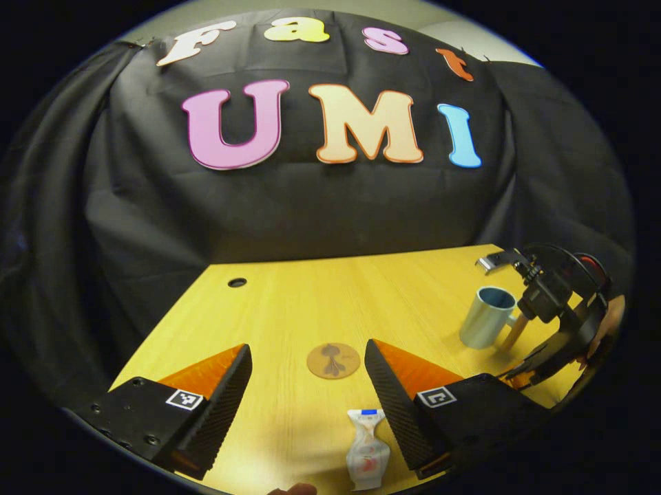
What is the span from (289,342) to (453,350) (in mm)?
274

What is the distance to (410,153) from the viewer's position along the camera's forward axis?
24.03 inches

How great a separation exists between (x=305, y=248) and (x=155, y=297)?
57.4cm

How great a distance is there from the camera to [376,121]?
1.819 feet

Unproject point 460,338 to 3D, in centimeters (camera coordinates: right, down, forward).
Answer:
(23.0, 17.4, 30.2)

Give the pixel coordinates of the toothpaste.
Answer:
(367, 450)

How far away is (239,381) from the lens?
96 millimetres

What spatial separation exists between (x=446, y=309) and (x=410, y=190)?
1.428 ft

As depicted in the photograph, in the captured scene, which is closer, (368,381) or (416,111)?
(368,381)

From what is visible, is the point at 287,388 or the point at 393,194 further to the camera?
the point at 393,194

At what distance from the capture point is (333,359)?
29.5 centimetres

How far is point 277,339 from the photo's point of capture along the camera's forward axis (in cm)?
34.0

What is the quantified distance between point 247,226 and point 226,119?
375 millimetres

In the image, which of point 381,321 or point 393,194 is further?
point 393,194

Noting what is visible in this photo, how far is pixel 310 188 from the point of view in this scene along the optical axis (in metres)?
0.613

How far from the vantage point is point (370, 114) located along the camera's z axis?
54.3 centimetres

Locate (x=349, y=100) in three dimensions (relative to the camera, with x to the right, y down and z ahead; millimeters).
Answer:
(70, -496, 515)

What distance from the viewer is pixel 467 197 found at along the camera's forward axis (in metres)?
0.702
